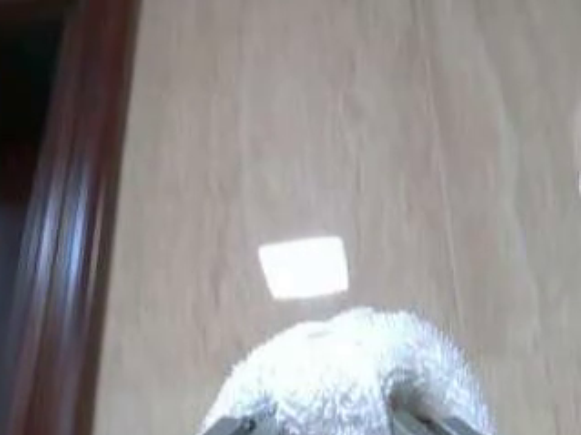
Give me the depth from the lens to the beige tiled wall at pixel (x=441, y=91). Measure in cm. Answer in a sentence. The beige tiled wall at pixel (x=441, y=91) sits 47.4 centimetres from the camera.
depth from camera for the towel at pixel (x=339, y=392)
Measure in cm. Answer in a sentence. The distance from the camera to the towel at pixel (x=339, y=392) is 17.2 centimetres.
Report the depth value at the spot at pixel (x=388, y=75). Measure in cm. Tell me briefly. The depth of the spot at pixel (x=388, y=75) is 48.7 centimetres.
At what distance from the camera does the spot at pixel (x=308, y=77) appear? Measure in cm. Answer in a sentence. From where the picture was taken, the spot at pixel (x=308, y=77) is about 49.5 centimetres away.
